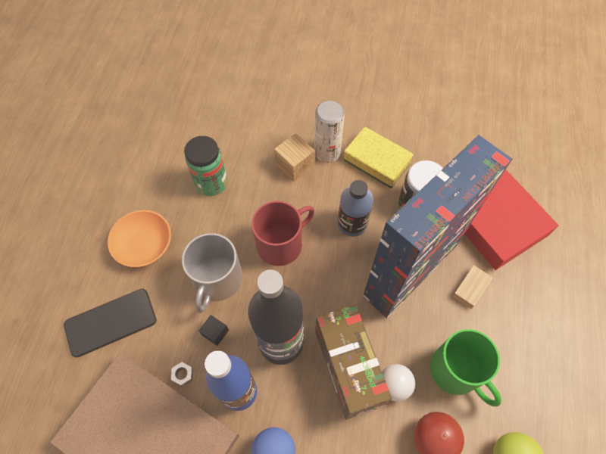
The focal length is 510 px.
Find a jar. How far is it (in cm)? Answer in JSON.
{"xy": [206, 166], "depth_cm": 91.0}
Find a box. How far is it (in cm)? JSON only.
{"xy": [509, 223], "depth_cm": 92.5}
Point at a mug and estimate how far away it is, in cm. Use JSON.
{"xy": [212, 265], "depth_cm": 93.6}
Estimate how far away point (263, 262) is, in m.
0.943
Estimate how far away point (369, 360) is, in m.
0.771
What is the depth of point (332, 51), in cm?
117.0
